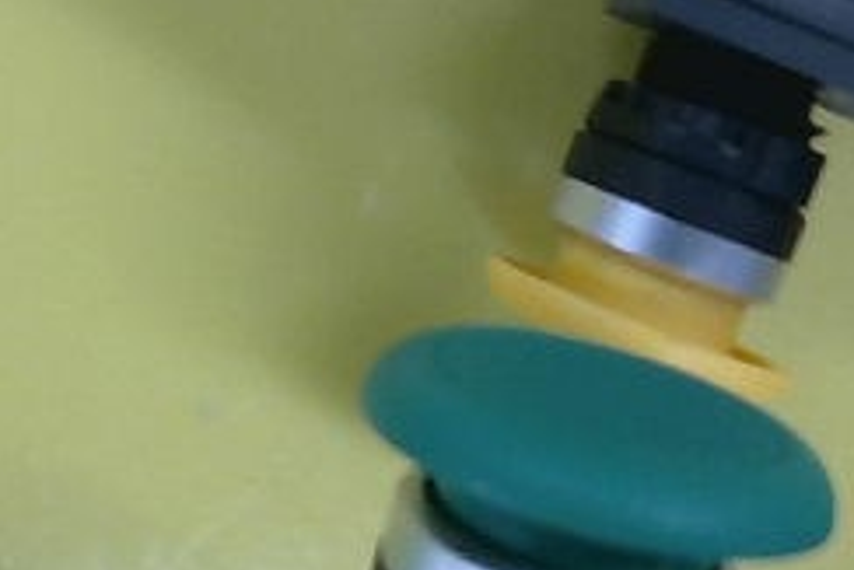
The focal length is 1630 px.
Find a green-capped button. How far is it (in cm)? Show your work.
Position in the image: (596, 463)
Edges: (377, 365), (785, 551)
Span in pixels = √((785 − 377)² + (551 − 365)²) = 448 px
Physical span ≈ 3.9 cm
Distance = focal length × physical span / span in pixels = 1630 × 3.9 / 448 = 14.2 cm
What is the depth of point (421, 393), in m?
0.15
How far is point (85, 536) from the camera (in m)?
0.22
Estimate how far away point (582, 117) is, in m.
0.21
